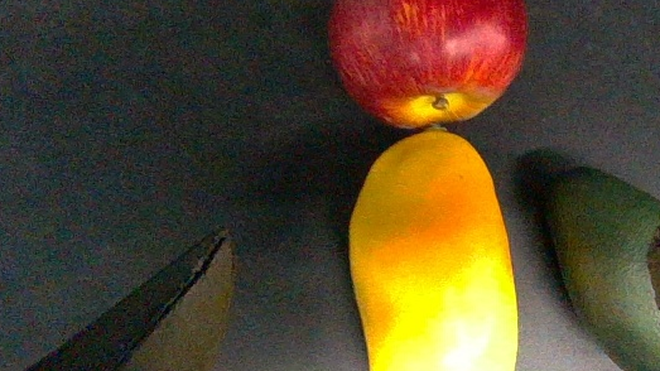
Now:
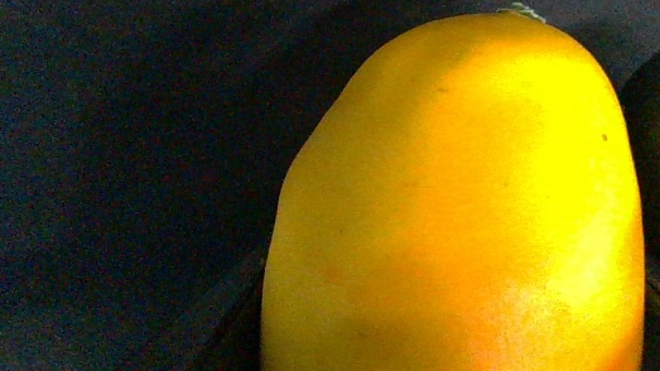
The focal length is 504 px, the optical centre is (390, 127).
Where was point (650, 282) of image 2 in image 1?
on the gripper
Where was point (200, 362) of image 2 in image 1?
on the gripper
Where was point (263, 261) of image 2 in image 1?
on the gripper
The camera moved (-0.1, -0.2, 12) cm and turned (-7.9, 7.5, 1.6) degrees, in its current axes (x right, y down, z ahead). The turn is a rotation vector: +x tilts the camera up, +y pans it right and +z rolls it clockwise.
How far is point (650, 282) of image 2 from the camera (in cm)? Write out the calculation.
In image 1: it moves with the camera, so can't triangulate
Depth by eye ≈ 7.9 cm
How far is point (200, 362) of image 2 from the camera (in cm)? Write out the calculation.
In image 1: it moves with the camera, so can't triangulate
Depth by eye ≈ 6.5 cm
